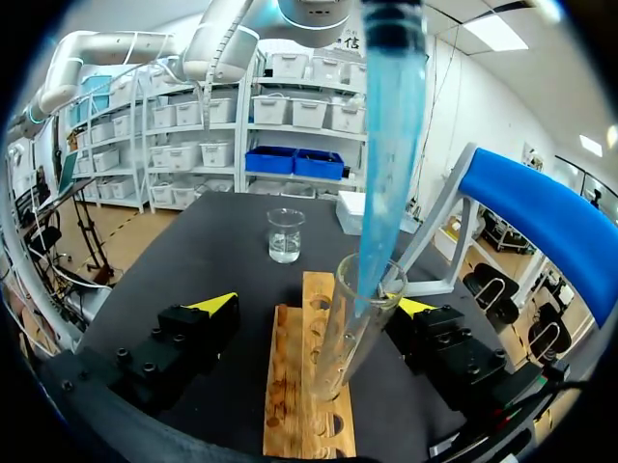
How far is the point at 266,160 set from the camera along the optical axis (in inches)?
63.65

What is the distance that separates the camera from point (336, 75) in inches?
53.32

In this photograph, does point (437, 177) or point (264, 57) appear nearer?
point (264, 57)

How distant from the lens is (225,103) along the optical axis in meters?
1.427

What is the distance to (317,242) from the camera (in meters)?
0.441

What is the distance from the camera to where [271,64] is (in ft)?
5.119

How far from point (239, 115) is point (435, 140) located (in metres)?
2.245

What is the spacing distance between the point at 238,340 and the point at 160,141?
2.733m

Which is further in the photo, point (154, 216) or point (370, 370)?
point (154, 216)

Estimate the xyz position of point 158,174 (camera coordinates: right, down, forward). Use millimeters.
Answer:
(-1886, -631, 1911)

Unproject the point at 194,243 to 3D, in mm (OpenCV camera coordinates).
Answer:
(-249, 38, 376)

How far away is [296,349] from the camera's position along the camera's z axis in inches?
7.80

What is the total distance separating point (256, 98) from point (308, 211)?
1295 millimetres

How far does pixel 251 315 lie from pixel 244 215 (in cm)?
31.1

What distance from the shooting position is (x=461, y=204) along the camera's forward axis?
2432mm

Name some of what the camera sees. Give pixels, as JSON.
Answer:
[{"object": "clear glass test tube", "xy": [350, 328]}]

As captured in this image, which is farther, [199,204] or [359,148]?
[359,148]

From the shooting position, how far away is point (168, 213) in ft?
6.181
